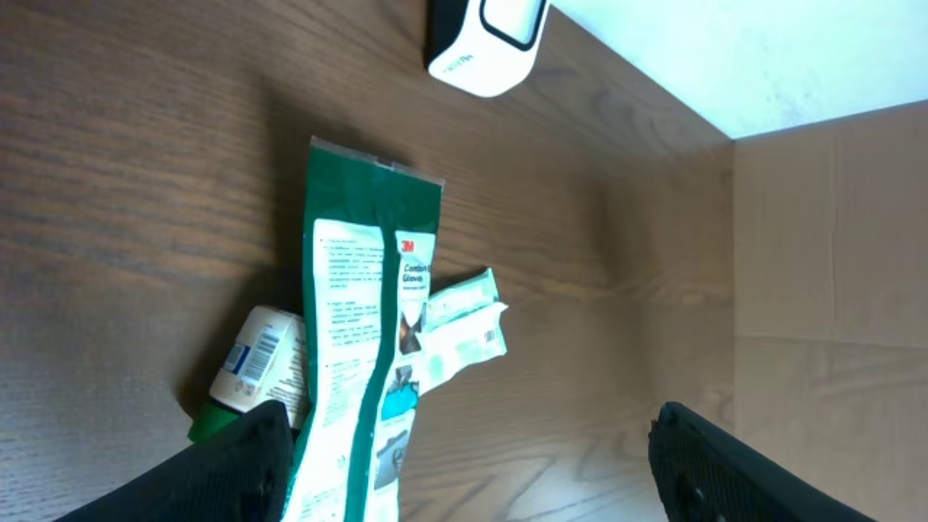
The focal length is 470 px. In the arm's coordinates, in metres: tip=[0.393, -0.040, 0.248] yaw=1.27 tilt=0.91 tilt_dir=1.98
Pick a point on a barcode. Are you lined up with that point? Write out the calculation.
Barcode: at (266, 345)
Where the gripper would land if it went straight down: (162, 342)
Error right in the picture ≈ 0.040 m
Error up in the picture ≈ 0.000 m
Picture right, in the arm's axes = (cos(yaw), sin(yaw)) = (cos(1.27), sin(1.27)) = (0.296, 0.955)
Picture up, in the arm's axes = (-sin(yaw), cos(yaw)) = (-0.955, 0.296)
Move = error right × picture right + error up × picture up = 0.040 × (0.296, 0.955) + 0.000 × (-0.955, 0.296) = (0.012, 0.038) m
Goal = tip + move = (0.393, -0.040) + (0.012, 0.038) = (0.405, -0.002) m
Length of the move = √(0.012² + 0.038²) = 0.040 m
Lined up (within 0.02 m)? 0.040 ≥ 0.02, so no
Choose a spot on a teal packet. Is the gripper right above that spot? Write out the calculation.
Teal packet: at (371, 197)
Where the gripper would land if it went straight down: (162, 342)
Error right in the picture ≈ 0.095 m
Error up in the picture ≈ 0.091 m
Picture right, in the arm's axes = (cos(yaw), sin(yaw)) = (cos(1.27), sin(1.27)) = (0.296, 0.955)
Picture up, in the arm's axes = (-sin(yaw), cos(yaw)) = (-0.955, 0.296)
Move = error right × picture right + error up × picture up = 0.095 × (0.296, 0.955) + 0.091 × (-0.955, 0.296) = (-0.059, 0.118) m
Goal = tip + move = (0.393, -0.040) + (-0.059, 0.118) = (0.334, 0.078) m
Length of the move = √((-0.059)² + 0.118²) = 0.132 m
Lined up (within 0.02 m)? 0.132 ≥ 0.02, so no
